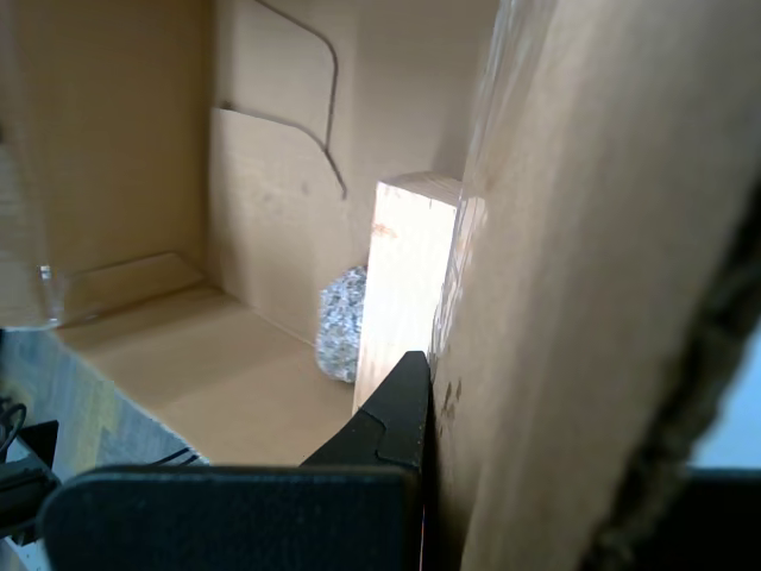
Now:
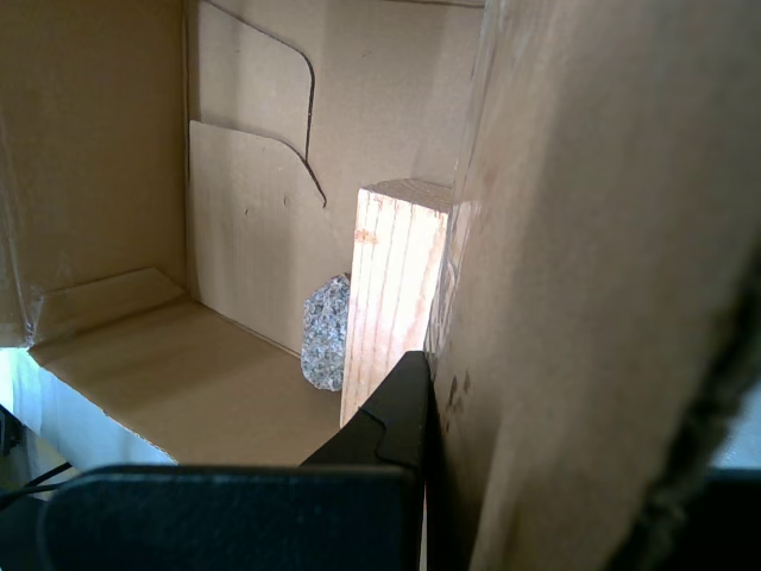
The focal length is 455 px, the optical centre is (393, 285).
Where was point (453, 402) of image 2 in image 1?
on the gripper
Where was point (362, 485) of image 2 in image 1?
on the gripper
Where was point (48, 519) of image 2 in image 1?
on the gripper
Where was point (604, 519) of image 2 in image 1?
on the gripper
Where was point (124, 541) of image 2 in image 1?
on the gripper
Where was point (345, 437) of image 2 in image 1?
on the gripper
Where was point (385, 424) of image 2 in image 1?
on the gripper
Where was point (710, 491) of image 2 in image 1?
on the gripper
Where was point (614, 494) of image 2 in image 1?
on the gripper
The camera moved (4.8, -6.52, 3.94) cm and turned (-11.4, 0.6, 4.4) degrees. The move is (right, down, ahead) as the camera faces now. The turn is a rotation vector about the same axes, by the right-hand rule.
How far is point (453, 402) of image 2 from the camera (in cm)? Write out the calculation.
In image 1: it moves with the camera, so can't triangulate
Depth by eye ≈ 7.6 cm
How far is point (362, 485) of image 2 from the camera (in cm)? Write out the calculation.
In image 1: it moves with the camera, so can't triangulate
Depth by eye ≈ 3.2 cm
